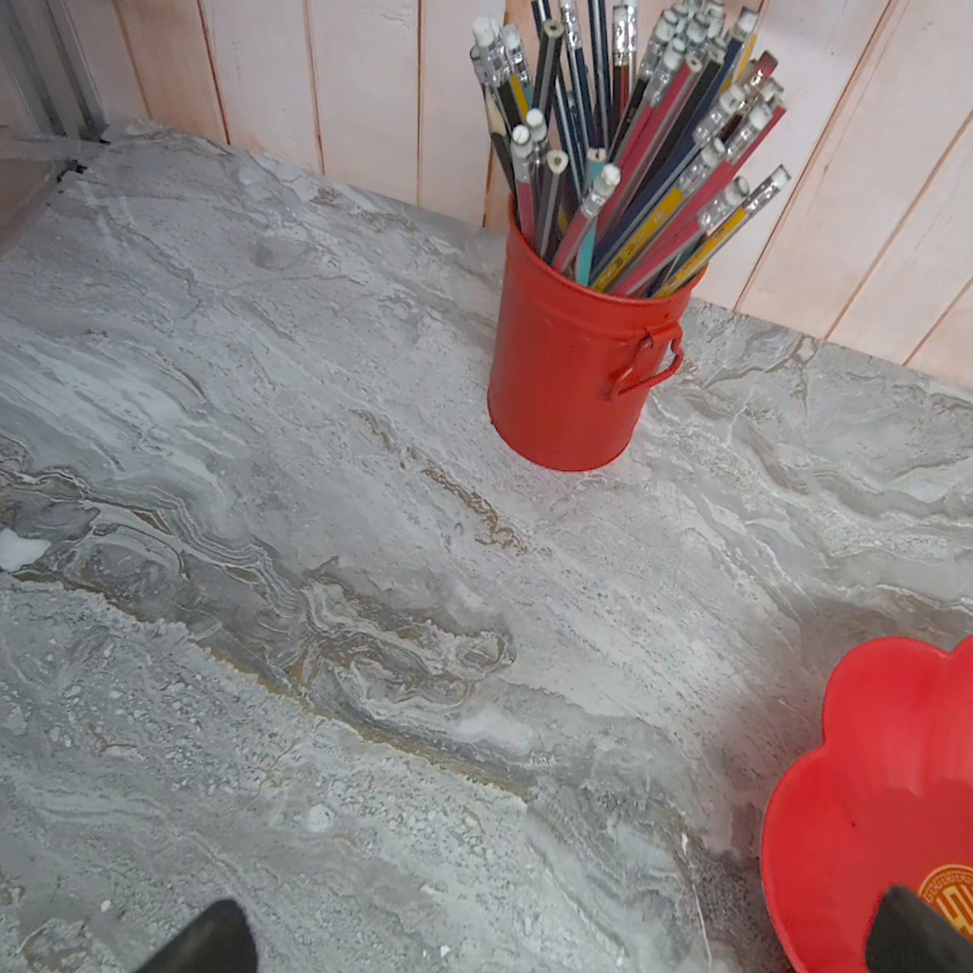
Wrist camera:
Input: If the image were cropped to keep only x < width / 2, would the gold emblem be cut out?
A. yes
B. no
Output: A.
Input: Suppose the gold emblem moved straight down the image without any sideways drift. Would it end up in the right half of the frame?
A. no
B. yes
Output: B.
